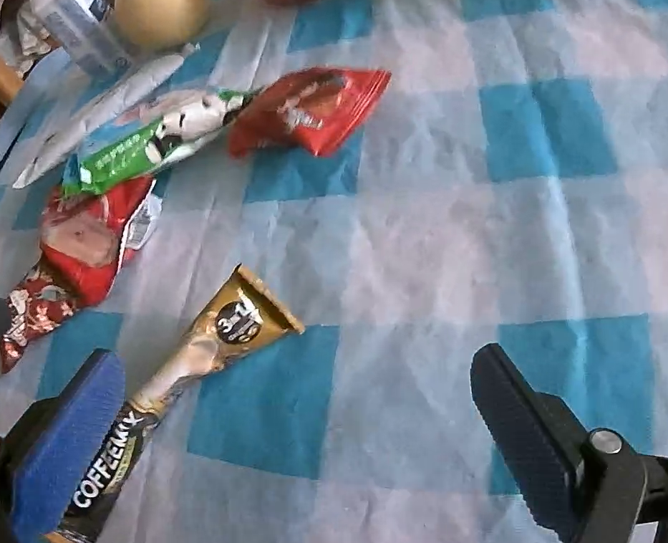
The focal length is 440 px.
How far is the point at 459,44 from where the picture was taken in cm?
20.3

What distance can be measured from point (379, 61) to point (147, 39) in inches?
7.77

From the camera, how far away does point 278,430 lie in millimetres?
150

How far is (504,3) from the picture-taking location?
20.6 centimetres

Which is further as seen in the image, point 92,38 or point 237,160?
point 92,38

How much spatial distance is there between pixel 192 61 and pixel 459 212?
23.4 centimetres

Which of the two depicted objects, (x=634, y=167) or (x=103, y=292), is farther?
(x=103, y=292)

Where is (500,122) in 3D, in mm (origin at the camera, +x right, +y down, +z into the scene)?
(74, -63, 175)

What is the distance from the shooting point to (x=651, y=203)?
0.136 meters

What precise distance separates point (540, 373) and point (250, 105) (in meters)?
0.171

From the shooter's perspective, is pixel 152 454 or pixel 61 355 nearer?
pixel 152 454

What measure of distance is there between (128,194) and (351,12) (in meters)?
0.178

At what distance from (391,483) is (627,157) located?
151 millimetres

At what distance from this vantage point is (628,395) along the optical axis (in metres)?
0.115

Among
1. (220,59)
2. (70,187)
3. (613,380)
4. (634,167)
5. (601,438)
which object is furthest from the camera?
(220,59)

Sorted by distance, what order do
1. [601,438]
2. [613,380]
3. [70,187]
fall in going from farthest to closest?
[70,187] > [613,380] > [601,438]

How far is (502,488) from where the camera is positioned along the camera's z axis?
0.389ft

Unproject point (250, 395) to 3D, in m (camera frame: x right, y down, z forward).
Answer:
(-0.031, 0.047, 0.160)

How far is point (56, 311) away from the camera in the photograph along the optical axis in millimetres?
203

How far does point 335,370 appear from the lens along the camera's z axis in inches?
6.07

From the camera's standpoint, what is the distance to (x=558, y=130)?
0.163m

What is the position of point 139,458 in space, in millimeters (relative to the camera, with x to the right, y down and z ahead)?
(-79, 81, 161)
